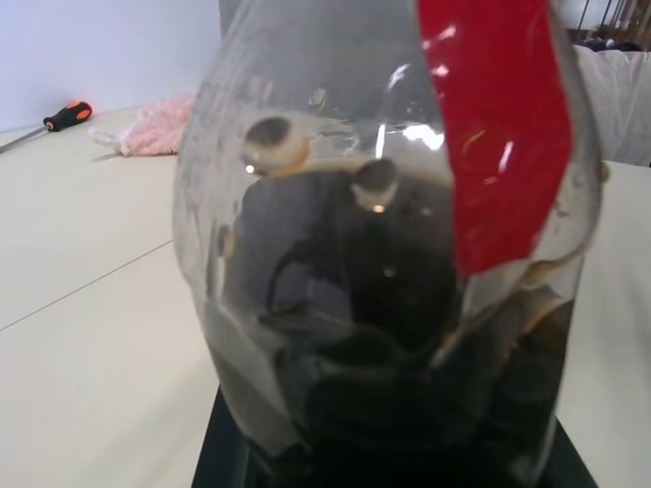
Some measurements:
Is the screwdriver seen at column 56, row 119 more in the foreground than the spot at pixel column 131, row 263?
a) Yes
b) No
b
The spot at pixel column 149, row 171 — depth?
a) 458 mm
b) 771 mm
a
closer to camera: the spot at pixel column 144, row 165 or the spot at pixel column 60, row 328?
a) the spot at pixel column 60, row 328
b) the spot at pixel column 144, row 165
a
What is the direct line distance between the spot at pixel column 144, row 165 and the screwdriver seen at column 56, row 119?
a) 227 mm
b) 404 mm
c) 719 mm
a
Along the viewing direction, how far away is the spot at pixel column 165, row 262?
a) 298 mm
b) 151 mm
a
